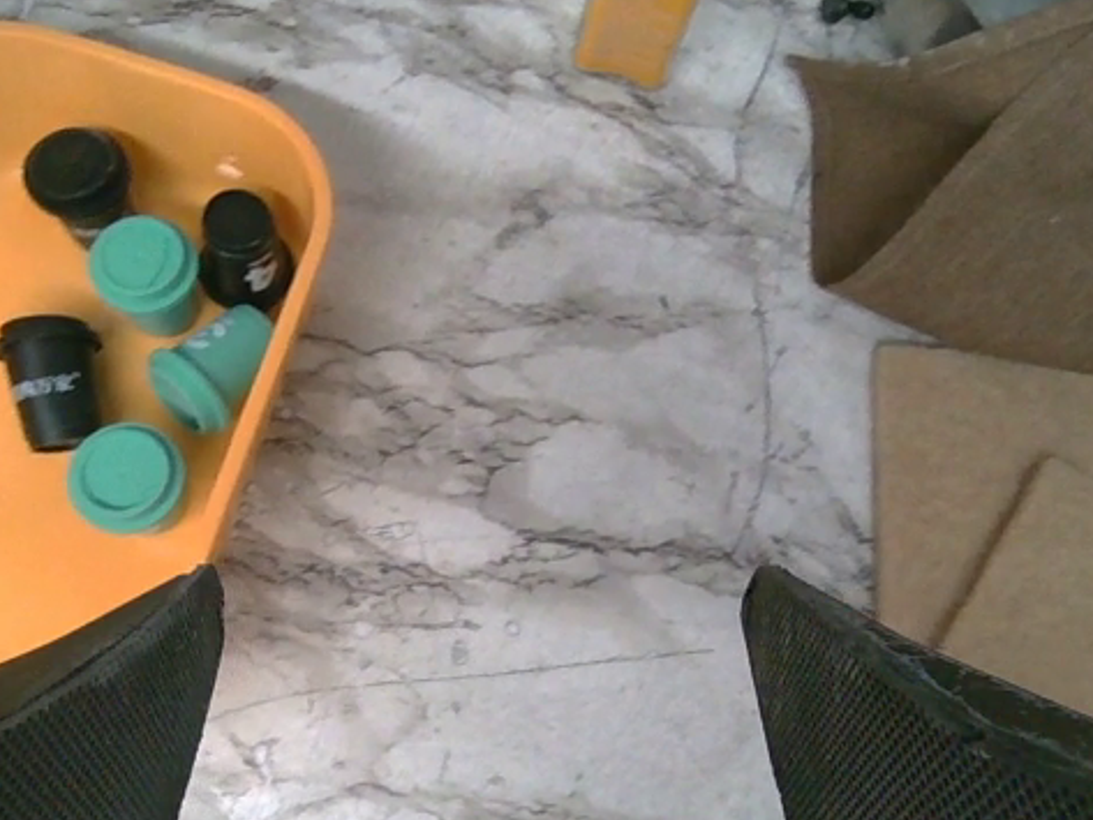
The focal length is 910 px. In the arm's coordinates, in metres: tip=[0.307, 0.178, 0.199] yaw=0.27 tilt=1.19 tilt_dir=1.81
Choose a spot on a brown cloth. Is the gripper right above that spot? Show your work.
Brown cloth: at (1024, 199)
Spot straight below the gripper: (439, 696)
Error right in the picture ~ 0.210 m
Error up in the picture ~ 0.175 m
Picture right, in the arm's axes = (cos(yaw), sin(yaw)) = (cos(0.27), sin(0.27)) = (0.964, 0.267)
Picture up, in the arm's axes = (-sin(yaw), cos(yaw)) = (-0.267, 0.964)
Move = error right * picture right + error up * picture up = 0.210 * (0.964, 0.267) + 0.175 * (-0.267, 0.964) = (0.156, 0.225) m
Target = tip + move = (0.307, 0.178) + (0.156, 0.225) = (0.463, 0.403) m
Length of the move = sqrt(0.156**2 + 0.225**2) = 0.274 m
Lined up (within 0.02 m)? 0.274 >= 0.02, so no
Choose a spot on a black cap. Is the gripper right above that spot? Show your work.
Black cap: at (79, 165)
Spot straight below the gripper: (439, 696)
Error right in the picture ~ -0.130 m
Error up in the picture ~ 0.175 m
Picture right, in the arm's axes = (cos(yaw), sin(yaw)) = (cos(0.27), sin(0.27)) = (0.964, 0.267)
Picture up, in the arm's axes = (-sin(yaw), cos(yaw)) = (-0.267, 0.964)
Move = error right * picture right + error up * picture up = -0.130 * (0.964, 0.267) + 0.175 * (-0.267, 0.964) = (-0.172, 0.134) m
Target = tip + move = (0.307, 0.178) + (-0.172, 0.134) = (0.135, 0.312) m
Length of the move = sqrt((-0.172)**2 + 0.134**2) = 0.218 m
Lined up (within 0.02 m)? 0.218 >= 0.02, so no
